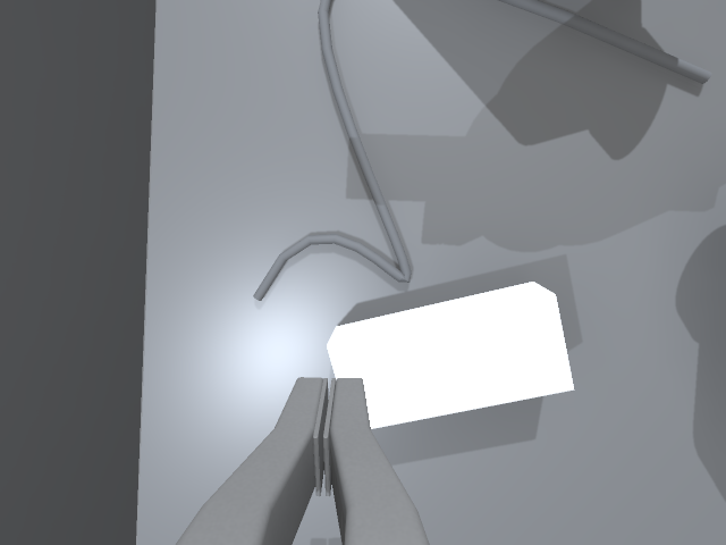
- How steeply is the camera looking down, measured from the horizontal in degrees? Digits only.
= 79
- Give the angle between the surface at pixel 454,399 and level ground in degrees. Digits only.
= 0
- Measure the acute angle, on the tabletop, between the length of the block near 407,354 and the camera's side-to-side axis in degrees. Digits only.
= 15
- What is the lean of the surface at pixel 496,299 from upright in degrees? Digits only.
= 0
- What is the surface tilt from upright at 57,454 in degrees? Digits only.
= 0
